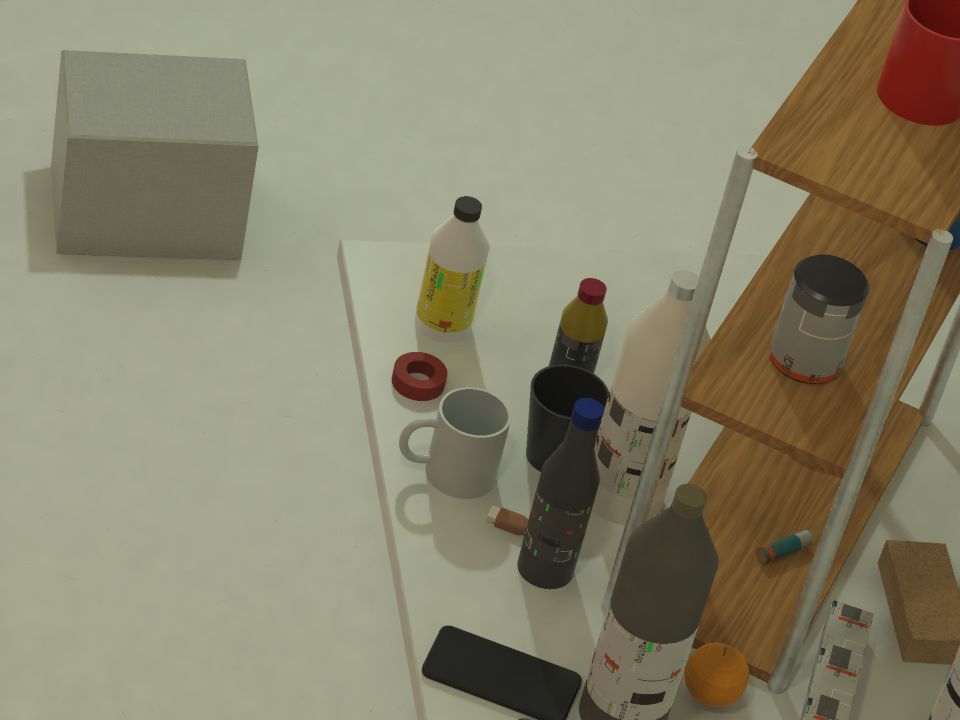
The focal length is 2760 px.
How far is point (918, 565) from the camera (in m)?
2.930
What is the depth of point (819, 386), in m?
2.698
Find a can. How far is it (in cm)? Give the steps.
Pixel: (818, 319)
Edges: (798, 380), (839, 257)
Span in the image = √((839 - 798)² + (380 - 257)²) = 130 px
Actual span ≈ 12.6 cm
Depth = focal length × actual span / span in the image = 2760 × 12.6 / 130 = 267.5 cm
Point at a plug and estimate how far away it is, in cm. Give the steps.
Pixel: (507, 520)
Edges: (488, 512), (525, 527)
Span in the image = √((525 - 488)² + (527 - 512)²) = 40 px
Actual span ≈ 4.3 cm
Depth = focal length × actual span / span in the image = 2760 × 4.3 / 40 = 296.7 cm
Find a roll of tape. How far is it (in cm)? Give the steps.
Pixel: (416, 385)
Edges: (393, 371), (445, 381)
Span in the image = √((445 - 393)² + (381 - 371)²) = 53 px
Actual span ≈ 5.8 cm
Depth = focal length × actual span / span in the image = 2760 × 5.8 / 53 = 302.0 cm
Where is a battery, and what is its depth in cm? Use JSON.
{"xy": [784, 547], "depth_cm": 292.5}
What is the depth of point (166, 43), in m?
4.697
